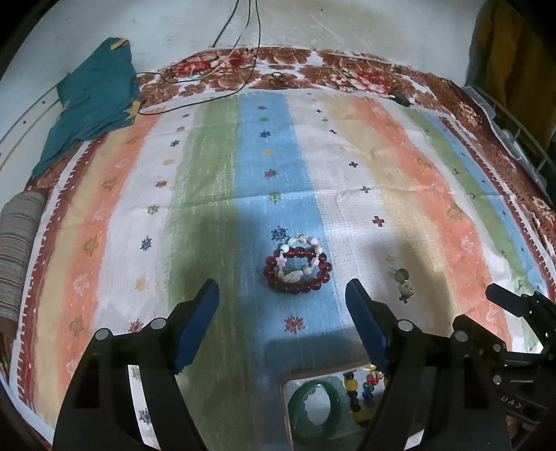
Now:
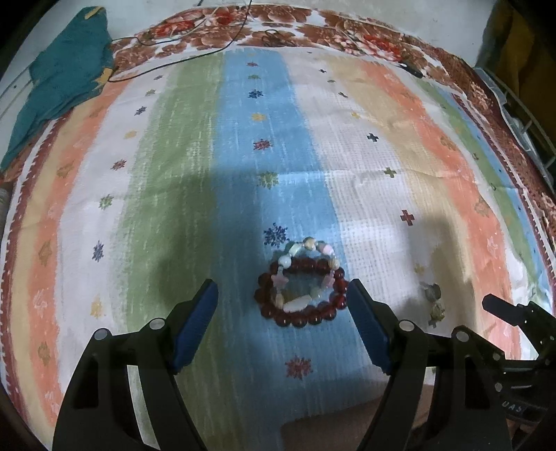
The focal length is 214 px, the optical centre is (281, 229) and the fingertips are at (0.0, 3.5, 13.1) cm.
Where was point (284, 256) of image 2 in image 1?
[284, 245]
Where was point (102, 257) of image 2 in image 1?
[150, 247]
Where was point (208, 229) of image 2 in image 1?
[232, 230]
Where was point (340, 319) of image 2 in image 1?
[324, 290]
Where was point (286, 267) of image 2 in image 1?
[285, 251]
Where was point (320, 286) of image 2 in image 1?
[309, 265]
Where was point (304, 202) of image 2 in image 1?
[299, 212]
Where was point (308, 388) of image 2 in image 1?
[301, 339]
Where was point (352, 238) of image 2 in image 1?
[333, 235]
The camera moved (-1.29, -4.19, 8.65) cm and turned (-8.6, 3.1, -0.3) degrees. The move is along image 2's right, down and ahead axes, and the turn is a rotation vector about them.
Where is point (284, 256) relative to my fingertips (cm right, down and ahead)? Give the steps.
Same point in image 1: (284, 245)
Lens distortion: small
With the camera's turn undone = (284, 245) rotated by (8.6, -3.1, 0.3) degrees = (272, 213)
Disparity in y = 213 − 256 = -43 px
Pixels from centre = 213 − 229 = -16 px
Depth = (focal length × move down − pixels from centre × move ahead) ÷ disparity = (214 × (-4.19) − (-16) × 8.65) ÷ (-43) = (-896.66 − (-138.4)) ÷ (-43) = -758.26 ÷ (-43) = 17.6 cm
Right of the camera = (x − centre x) × depth ÷ focal length = (284 − 281) × 17.6 ÷ 214 = 0.2 cm
Down from the camera = (y − centre y) × depth ÷ focal length = (256 − 229) × 17.6 ÷ 214 = 2.2 cm
From the fingertips = (right, down, depth) − fingertips = (0.2, 2.2, 17.6) − (0.0, 3.5, 13.1) = (0.2, -1.3, 4.5) cm
If I closed now, would that point be between the fingertips? no
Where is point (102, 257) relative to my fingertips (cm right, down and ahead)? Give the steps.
Same point in image 1: (150, 247)
Lens distortion: too large to triangulate
Estimated depth ≈ 16.0 cm
Right of the camera ≈ -18.3 cm
Down from the camera ≈ 2.9 cm
From the fingertips = (right, down, depth) − fingertips = (-18.3, 2.9, 16.0) − (0.0, 3.5, 13.1) = (-18.3, -0.6, 2.9) cm
If I closed now, would that point be between the fingertips? no
